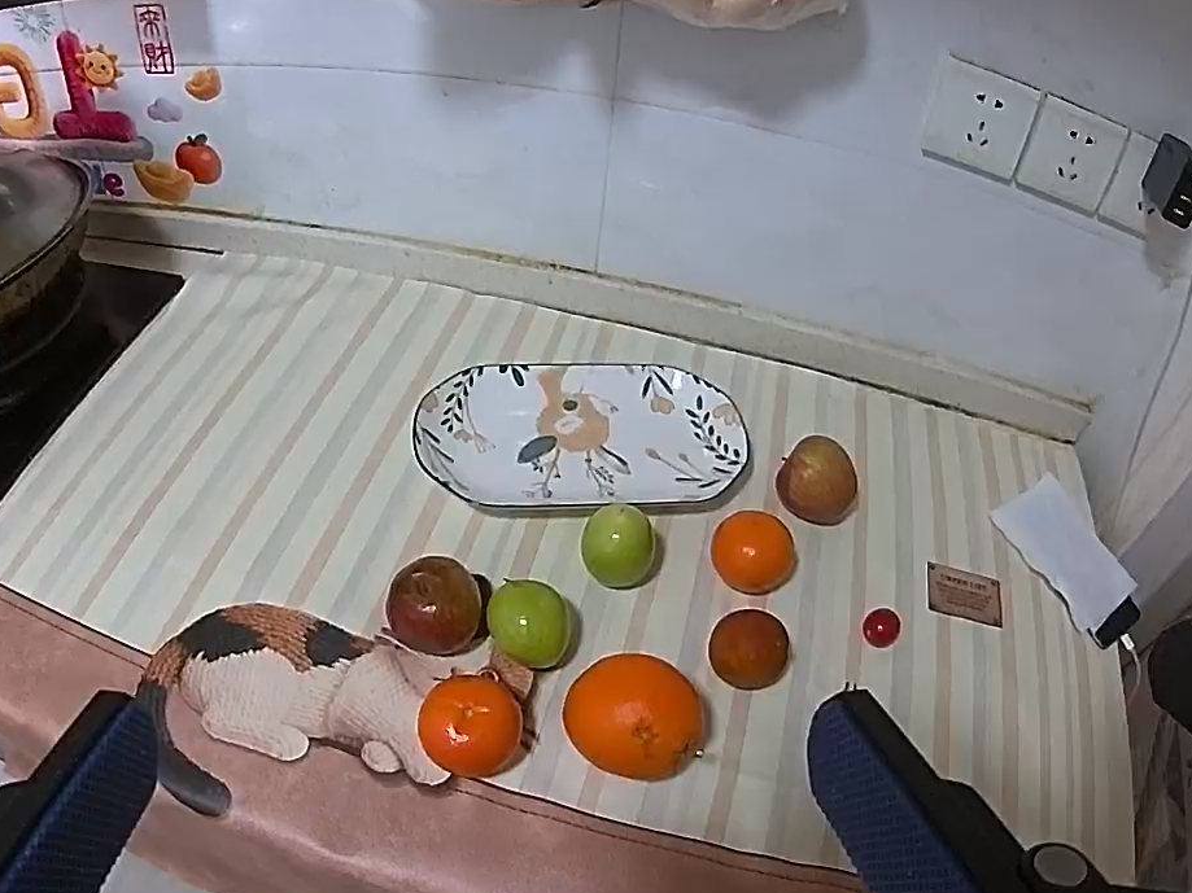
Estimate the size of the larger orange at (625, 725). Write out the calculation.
Real size ~ 7.5 cm
Edges: (590, 761), (679, 672)
Size in pixels = sqrt((679 - 590)**2 + (761 - 672)**2) = 126 px
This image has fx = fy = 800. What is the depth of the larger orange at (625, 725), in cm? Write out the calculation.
Depth = focal length * real size / size in pixels = 800 * 7.5 / 126 = 47.6 cm
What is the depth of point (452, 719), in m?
0.46
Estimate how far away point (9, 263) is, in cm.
59.8
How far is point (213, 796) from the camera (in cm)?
46.3
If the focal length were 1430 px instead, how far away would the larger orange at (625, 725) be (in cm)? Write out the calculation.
Depth = focal length * real size / size in pixels = 1430 * 7.5 / 126 = 85.1 cm
